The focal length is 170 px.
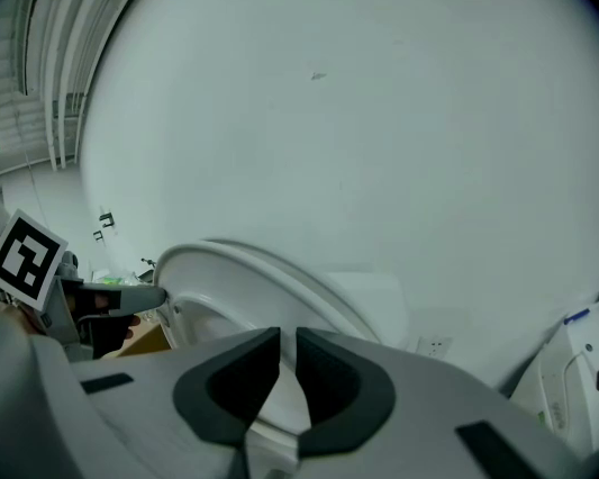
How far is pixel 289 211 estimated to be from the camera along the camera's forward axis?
1.123 ft

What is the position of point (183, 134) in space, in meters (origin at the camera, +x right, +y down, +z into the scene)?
(-0.325, -0.304, 0.378)

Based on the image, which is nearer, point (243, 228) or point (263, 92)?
point (263, 92)

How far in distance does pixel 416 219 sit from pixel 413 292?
5.87 inches

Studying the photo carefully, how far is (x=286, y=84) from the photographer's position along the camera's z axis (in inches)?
10.19

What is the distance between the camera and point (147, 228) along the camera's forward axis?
2.009ft

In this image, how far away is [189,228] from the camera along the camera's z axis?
0.487m

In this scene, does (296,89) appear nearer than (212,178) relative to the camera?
Yes

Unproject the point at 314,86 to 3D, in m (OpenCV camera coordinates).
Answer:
(0.031, -0.274, 0.245)

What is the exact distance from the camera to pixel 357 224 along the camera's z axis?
30.2 cm

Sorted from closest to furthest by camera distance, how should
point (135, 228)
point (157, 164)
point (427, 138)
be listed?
point (427, 138) → point (157, 164) → point (135, 228)

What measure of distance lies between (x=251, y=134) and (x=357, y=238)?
303 millimetres

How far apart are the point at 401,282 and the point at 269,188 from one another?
0.329 metres

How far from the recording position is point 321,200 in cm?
31.1

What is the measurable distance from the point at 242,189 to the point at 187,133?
0.258 m

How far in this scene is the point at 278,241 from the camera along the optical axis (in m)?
0.371

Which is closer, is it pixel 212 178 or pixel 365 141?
pixel 365 141

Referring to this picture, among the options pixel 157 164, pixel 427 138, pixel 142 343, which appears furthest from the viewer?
pixel 157 164

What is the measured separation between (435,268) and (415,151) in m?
0.209

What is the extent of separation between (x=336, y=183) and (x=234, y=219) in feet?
0.848

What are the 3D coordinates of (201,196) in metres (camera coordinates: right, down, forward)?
(-0.271, -0.122, 0.422)

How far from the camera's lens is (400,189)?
0.257 meters

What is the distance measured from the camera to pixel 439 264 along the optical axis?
0.877 ft
